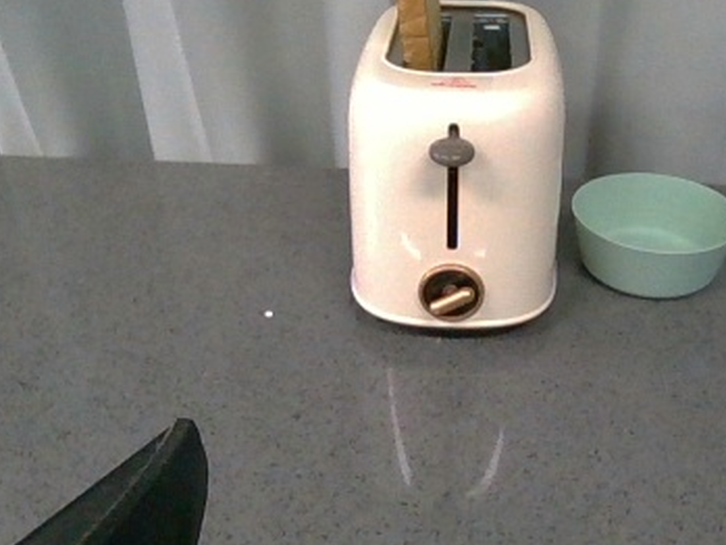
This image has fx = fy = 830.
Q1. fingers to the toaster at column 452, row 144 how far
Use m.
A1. The gap is 0.353 metres.

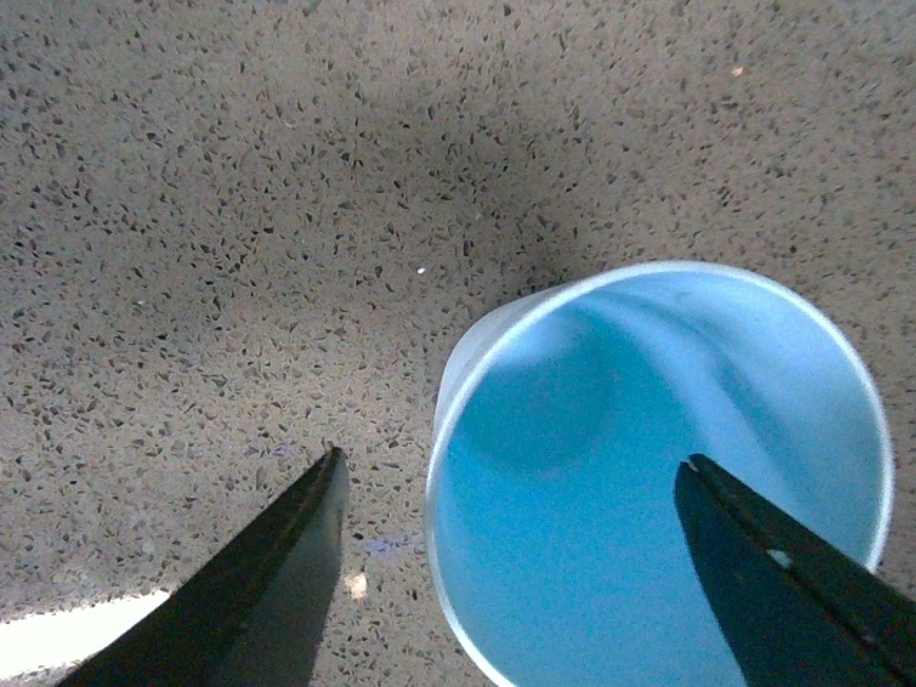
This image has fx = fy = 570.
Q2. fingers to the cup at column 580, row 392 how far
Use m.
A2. The gap is 0.071 metres.

